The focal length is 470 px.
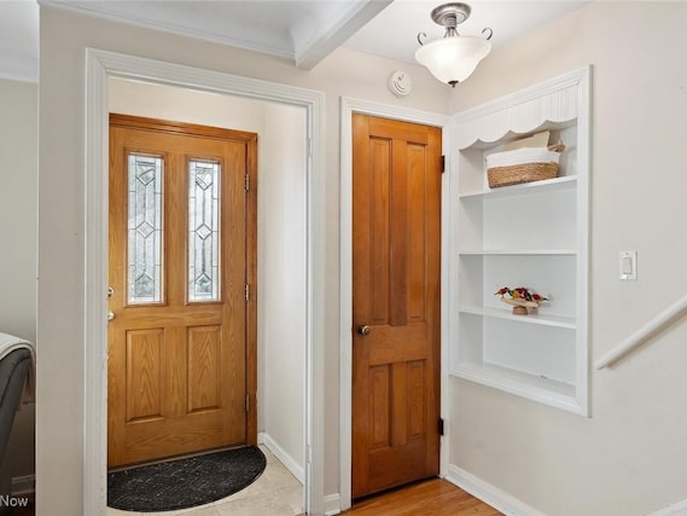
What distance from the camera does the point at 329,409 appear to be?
8.10 ft

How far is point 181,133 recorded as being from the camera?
10.1ft

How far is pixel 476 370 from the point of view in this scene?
2.67 meters

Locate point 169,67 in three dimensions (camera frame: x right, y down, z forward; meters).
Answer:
(-0.77, -0.84, 2.09)

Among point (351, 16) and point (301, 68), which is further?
point (301, 68)

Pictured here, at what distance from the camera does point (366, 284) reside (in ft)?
8.48

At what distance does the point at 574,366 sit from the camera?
91.6 inches

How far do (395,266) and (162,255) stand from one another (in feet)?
4.91

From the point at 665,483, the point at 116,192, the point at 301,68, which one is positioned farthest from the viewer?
the point at 116,192

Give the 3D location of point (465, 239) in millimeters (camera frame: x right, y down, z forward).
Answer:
(721, -107, 2787)

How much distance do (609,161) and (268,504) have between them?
2.38 meters

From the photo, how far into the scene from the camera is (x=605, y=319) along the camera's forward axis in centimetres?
203

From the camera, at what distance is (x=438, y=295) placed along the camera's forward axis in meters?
2.81

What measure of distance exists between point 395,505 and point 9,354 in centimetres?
201

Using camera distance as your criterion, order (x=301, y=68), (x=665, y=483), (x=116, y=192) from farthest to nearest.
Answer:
(x=116, y=192), (x=301, y=68), (x=665, y=483)

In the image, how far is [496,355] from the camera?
2.77 metres

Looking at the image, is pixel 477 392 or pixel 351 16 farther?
pixel 477 392

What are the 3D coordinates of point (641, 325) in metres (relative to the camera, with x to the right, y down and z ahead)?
(1.20, 0.27, 1.89)

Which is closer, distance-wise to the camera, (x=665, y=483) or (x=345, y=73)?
(x=665, y=483)

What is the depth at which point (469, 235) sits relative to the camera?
280 centimetres

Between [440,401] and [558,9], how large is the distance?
2.16 m

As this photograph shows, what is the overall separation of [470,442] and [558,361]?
71cm

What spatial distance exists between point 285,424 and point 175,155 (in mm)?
1869
